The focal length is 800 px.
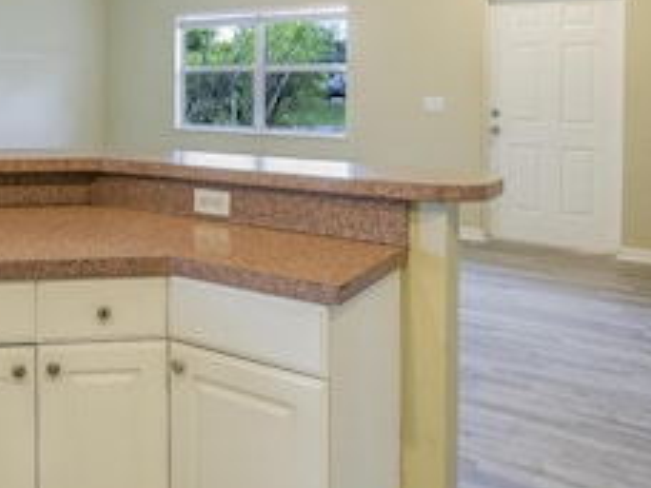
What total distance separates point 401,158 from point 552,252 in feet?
4.14

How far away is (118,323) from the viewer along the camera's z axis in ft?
5.59

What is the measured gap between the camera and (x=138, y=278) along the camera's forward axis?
1695 millimetres

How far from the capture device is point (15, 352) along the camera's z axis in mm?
1623

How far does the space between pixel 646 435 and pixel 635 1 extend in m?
3.60

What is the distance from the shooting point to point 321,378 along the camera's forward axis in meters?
1.62

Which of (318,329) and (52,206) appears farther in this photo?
(52,206)

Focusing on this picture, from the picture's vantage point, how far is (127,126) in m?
7.73

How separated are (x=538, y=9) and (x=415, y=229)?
4.84m

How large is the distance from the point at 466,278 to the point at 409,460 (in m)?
3.50

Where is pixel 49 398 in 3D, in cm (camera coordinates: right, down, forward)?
(-59, 33, 167)

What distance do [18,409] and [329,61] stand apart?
576 centimetres

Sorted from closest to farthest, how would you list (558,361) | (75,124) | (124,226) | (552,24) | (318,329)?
(318,329), (124,226), (558,361), (552,24), (75,124)

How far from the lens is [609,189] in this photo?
6.32 meters

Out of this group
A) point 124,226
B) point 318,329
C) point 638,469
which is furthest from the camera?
point 638,469

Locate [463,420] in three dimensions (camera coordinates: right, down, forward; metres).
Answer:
(0.45, 0.63, 3.34)

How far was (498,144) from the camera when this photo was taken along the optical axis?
21.4 feet

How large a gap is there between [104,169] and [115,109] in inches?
228

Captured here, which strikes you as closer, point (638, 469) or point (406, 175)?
point (406, 175)

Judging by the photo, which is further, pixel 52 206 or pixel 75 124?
pixel 75 124

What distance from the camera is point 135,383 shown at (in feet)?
5.67

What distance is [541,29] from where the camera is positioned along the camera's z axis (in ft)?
20.7

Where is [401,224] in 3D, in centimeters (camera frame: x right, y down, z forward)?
(15, -5, 195)
